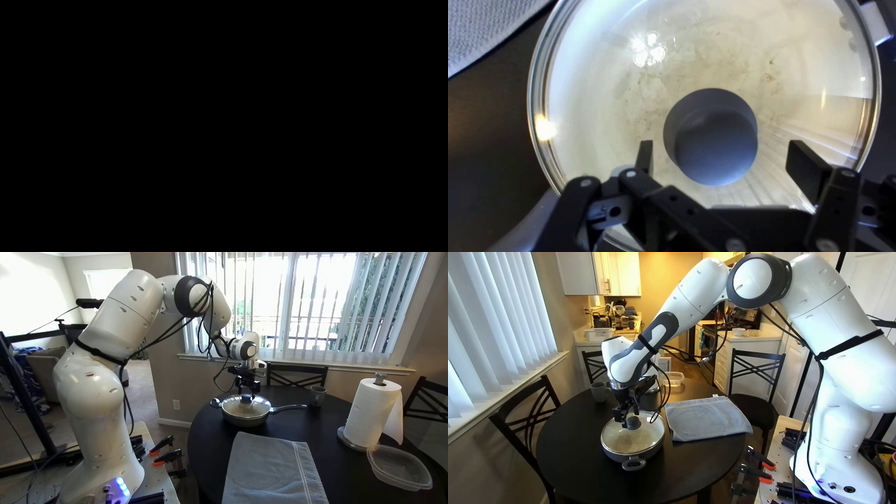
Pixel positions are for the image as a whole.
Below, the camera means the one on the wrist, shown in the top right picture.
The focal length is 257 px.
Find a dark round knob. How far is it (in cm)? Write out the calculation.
Pixel: (716, 150)
Edge pixels: (710, 87), (710, 185)
Size in the image = 185 - 87 = 98 px
Real size: about 6.1 cm
Distance from the camera = focal length * real size / size in the image = 257 * 6.1 / 98 = 16.0 cm
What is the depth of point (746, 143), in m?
0.154
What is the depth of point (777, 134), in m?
0.268
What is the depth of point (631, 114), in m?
0.266
